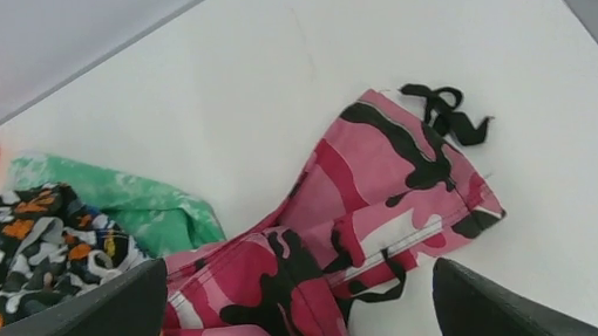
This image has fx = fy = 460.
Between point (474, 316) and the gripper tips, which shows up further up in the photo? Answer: The gripper tips
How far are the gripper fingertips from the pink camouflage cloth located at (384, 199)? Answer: Approximately 222 mm
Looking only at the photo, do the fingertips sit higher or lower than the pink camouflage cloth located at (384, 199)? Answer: Lower
